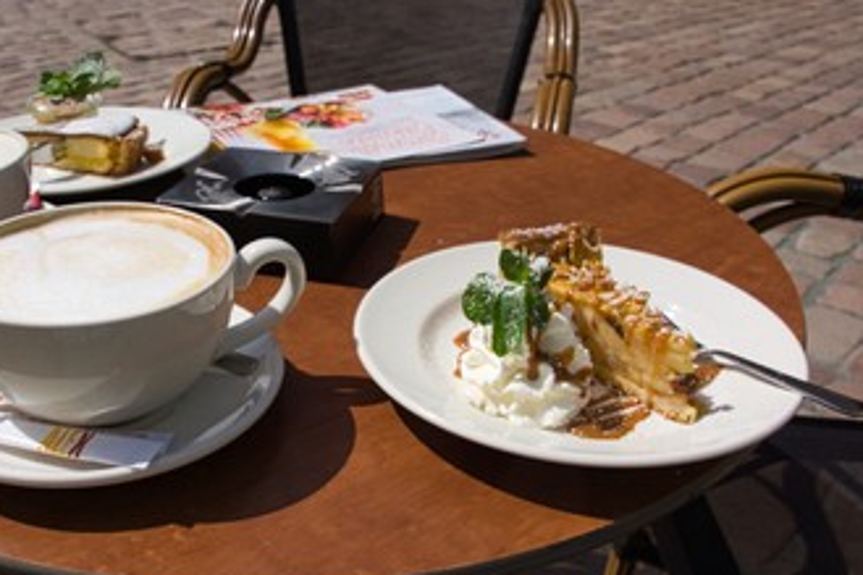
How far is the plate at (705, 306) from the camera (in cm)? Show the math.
Edge pixels: (356, 348), (807, 359)
True span: about 24.9 cm
Span in the image = sqrt((807 - 356)^2 + (359 - 348)^2) = 451 px
Focal length: about 900 px
Depth = focal length * true span / span in the image = 900 * 24.9 / 451 = 49.7 cm
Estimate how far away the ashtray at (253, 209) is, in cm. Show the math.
Edge pixels: (198, 166), (365, 237)
True span: about 12.9 cm
Span in the image = sqrt((365 - 198)^2 + (237 - 166)^2) = 181 px
Depth = focal length * true span / span in the image = 900 * 12.9 / 181 = 64.1 cm
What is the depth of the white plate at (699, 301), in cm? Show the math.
Edge pixels: (356, 348), (807, 360)
True span: about 24.9 cm
Span in the image = sqrt((807 - 356)^2 + (360 - 348)^2) = 451 px
Depth = focal length * true span / span in the image = 900 * 24.9 / 451 = 49.7 cm
